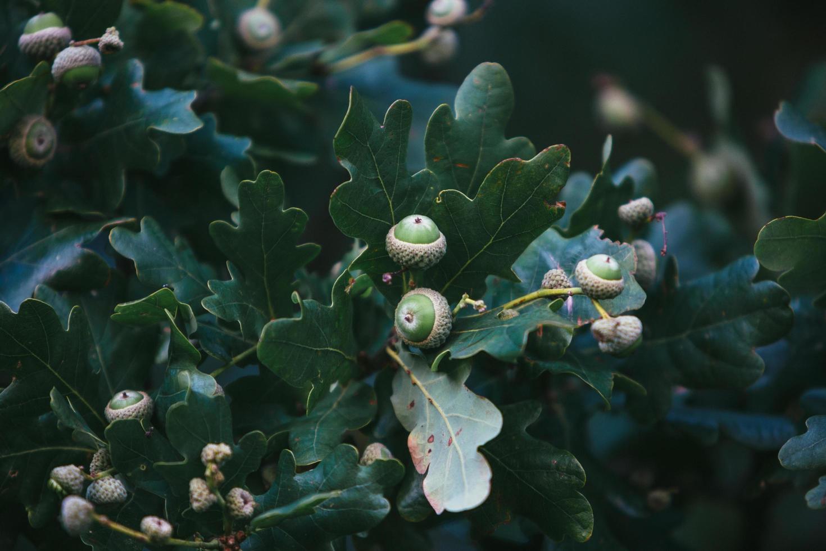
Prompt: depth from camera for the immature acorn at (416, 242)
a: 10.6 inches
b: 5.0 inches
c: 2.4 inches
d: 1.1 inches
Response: a

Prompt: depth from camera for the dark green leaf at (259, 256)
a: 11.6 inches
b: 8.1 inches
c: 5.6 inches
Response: a

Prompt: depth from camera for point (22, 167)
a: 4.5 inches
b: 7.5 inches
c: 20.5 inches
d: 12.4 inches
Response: d

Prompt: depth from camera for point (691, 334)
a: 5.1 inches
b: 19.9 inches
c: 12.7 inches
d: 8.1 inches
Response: c

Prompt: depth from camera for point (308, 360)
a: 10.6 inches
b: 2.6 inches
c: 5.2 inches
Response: a

